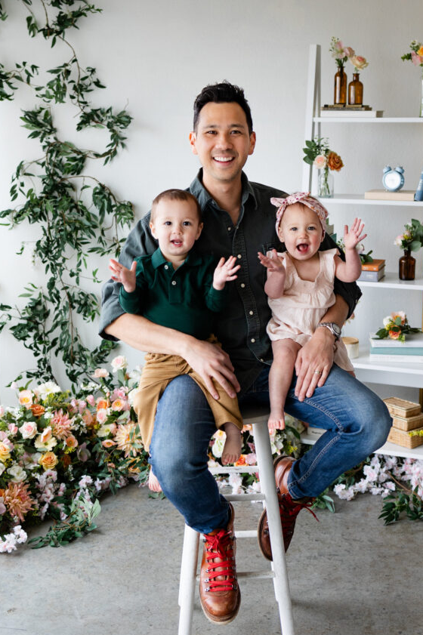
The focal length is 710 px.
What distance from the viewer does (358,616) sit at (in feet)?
7.61

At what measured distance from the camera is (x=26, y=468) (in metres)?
3.12

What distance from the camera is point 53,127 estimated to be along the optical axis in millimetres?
3765

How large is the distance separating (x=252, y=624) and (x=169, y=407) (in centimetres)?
87

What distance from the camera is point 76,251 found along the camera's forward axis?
3881 mm

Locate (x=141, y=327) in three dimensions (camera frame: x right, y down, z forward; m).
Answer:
(-0.20, 0.03, 2.03)

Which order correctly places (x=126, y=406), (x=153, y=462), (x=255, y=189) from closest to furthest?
(x=153, y=462) < (x=255, y=189) < (x=126, y=406)

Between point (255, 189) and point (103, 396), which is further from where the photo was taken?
point (103, 396)

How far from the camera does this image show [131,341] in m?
2.04

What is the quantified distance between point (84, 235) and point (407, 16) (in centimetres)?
196

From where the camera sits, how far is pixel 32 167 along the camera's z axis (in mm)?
3824

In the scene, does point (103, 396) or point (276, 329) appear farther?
point (103, 396)

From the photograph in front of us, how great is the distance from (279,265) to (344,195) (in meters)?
1.46

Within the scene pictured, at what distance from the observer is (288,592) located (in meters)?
2.07

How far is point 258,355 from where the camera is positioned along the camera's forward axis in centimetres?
220

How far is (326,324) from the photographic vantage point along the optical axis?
221 cm

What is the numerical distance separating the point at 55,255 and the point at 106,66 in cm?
103

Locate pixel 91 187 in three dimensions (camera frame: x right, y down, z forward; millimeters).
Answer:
(-637, -692, 3805)

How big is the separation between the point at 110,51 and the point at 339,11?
3.83 feet

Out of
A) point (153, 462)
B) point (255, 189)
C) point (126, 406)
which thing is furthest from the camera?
point (126, 406)

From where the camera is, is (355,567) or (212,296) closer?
(212,296)

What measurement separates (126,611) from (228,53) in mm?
2620

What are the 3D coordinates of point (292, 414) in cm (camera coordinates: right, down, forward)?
(25, 30, 223)
